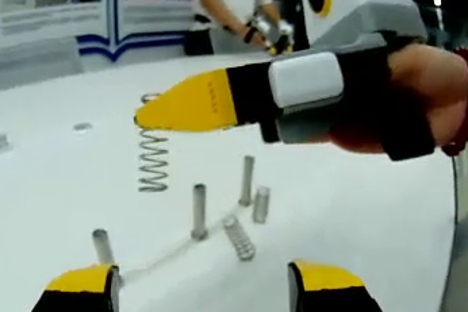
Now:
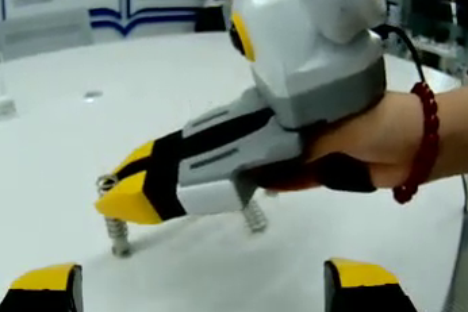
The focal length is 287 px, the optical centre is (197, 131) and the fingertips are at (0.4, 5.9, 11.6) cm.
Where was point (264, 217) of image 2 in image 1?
[252, 245]
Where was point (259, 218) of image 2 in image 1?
[247, 246]
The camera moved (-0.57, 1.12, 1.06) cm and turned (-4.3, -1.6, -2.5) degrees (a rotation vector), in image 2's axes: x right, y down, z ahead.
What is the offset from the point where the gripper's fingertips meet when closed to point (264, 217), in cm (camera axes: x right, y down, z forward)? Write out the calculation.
Same point in image 1: (252, 245)
Lens distortion: too large to triangulate
Depth ≈ 24.4 cm
Right of the camera ≈ 6.0 cm
Down from the camera ≈ 7.7 cm
From the fingertips = (right, down, depth) − fingertips = (6.0, 7.7, 24.4) − (0.4, 5.9, 11.6) = (5.6, 1.8, 12.8) cm
Would the fingertips close on that exact spot? no
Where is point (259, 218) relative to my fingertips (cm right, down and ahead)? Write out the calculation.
Same point in image 1: (247, 246)
Lens distortion: too large to triangulate
Depth ≈ 24.3 cm
Right of the camera ≈ 5.4 cm
Down from the camera ≈ 7.7 cm
From the fingertips = (right, down, depth) − fingertips = (5.4, 7.7, 24.3) − (0.4, 5.9, 11.6) = (5.0, 1.8, 12.7) cm
Would the fingertips close on that exact spot? no
